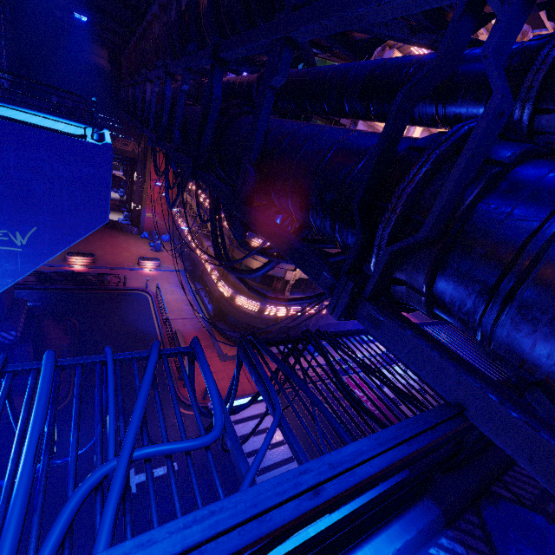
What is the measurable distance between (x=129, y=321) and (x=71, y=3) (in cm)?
2042

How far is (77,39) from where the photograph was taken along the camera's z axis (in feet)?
89.1

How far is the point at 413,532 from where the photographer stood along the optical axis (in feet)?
6.89

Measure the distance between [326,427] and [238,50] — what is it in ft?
66.4

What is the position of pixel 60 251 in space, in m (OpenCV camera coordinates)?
(-8.07, -0.98, 10.30)

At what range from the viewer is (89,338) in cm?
1939

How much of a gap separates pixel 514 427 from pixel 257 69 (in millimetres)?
7814

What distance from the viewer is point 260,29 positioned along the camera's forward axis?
3650mm

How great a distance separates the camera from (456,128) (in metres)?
1.94

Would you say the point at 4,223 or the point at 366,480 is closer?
the point at 366,480

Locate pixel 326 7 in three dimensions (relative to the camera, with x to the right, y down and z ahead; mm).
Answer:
(457, -2519, 2588)

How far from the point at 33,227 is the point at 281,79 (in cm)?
1052

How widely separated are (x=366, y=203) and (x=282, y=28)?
2.56m

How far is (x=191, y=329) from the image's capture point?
23141 mm

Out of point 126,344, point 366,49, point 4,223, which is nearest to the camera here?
point 366,49

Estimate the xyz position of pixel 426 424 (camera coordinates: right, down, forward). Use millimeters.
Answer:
(709, 701, 1323)

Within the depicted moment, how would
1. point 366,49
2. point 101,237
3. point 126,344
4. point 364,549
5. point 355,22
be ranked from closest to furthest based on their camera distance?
point 364,549, point 355,22, point 366,49, point 126,344, point 101,237

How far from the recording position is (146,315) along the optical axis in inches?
920

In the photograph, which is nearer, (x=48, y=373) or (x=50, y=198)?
(x=48, y=373)

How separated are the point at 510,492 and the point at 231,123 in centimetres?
660

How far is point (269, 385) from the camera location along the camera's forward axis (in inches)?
129

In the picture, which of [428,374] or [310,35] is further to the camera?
[310,35]

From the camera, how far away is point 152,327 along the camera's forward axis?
2230 cm
